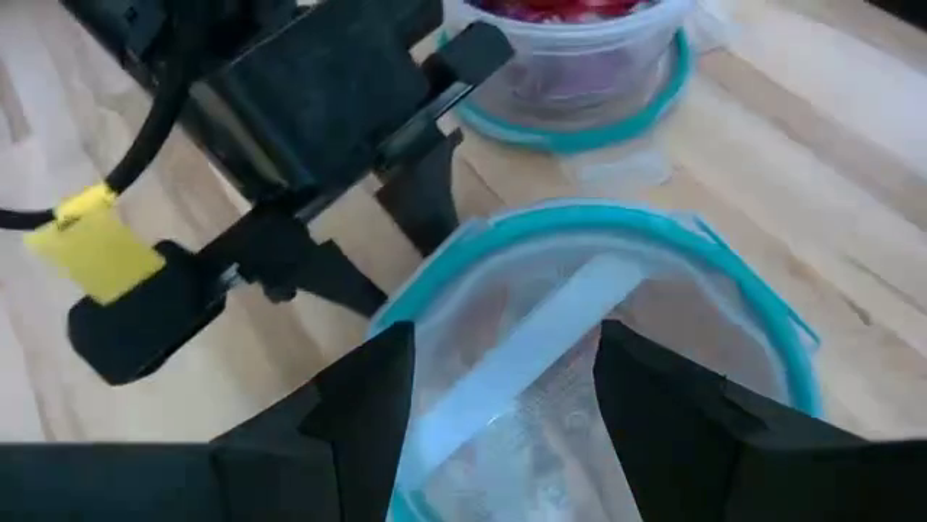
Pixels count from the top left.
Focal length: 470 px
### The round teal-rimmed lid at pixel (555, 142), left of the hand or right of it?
I'm going with right.

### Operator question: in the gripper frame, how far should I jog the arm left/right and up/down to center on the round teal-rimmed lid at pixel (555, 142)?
It's 4.4 centimetres right and 2.5 centimetres up.

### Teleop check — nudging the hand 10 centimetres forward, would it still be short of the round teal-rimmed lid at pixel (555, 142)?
Yes.

